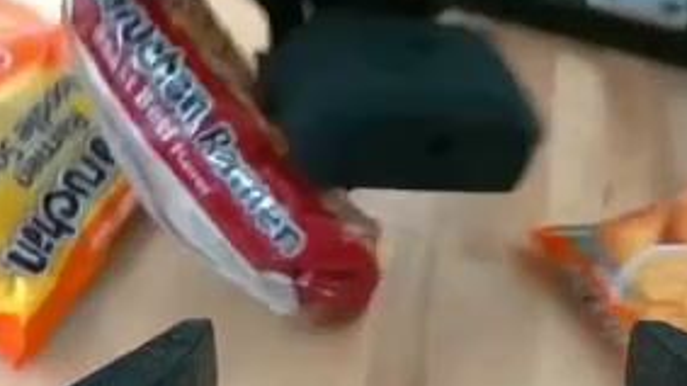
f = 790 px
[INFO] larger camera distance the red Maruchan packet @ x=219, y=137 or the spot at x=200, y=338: The red Maruchan packet @ x=219, y=137.
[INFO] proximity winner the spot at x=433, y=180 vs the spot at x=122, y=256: The spot at x=433, y=180.
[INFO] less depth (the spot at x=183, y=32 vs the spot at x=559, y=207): The spot at x=183, y=32.
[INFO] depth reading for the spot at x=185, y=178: 205 millimetres.
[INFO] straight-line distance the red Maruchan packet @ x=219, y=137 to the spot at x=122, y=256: 88 millimetres.
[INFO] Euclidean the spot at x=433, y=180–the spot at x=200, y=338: 106 millimetres.
